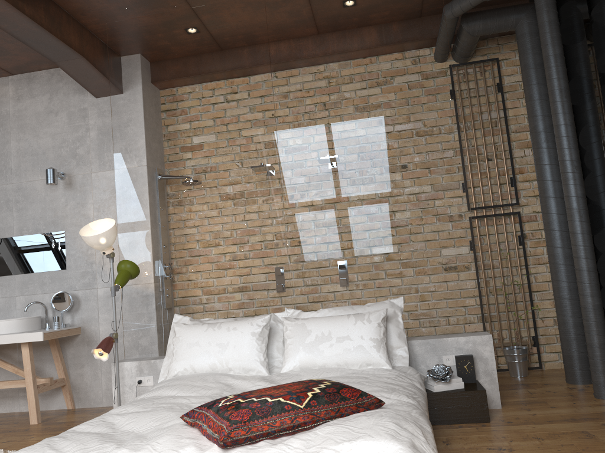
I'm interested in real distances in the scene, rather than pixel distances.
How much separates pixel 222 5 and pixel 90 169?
2057 mm

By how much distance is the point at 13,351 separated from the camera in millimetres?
5084

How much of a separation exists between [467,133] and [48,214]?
4119mm

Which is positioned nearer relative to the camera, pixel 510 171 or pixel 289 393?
pixel 289 393

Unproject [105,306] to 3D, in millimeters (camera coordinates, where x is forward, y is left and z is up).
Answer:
(4973, 1870, -760)

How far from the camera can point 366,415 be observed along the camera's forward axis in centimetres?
208

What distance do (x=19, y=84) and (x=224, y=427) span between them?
4.85 metres

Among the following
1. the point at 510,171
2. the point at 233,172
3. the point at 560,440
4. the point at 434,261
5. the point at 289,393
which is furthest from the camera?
the point at 510,171

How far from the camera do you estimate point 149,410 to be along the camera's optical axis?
257cm

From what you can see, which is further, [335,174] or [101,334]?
[101,334]

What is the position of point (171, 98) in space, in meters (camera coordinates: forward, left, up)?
(4.38, 1.09, 1.07)

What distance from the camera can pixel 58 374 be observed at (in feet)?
16.2

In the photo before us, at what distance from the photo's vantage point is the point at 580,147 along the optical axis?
13.1 feet

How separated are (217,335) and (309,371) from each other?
27.7 inches

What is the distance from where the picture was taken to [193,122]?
4324mm

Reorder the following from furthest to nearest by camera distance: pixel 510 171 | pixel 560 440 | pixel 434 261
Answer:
pixel 510 171 > pixel 434 261 > pixel 560 440

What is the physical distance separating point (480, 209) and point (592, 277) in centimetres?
137

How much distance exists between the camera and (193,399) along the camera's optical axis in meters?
2.80

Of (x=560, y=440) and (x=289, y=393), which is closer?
(x=289, y=393)

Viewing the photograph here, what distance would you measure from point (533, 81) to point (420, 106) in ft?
3.42

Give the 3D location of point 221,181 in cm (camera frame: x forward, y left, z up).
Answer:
(424, 66, 36)

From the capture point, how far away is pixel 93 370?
16.2ft

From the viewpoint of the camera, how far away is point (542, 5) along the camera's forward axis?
3.84 meters
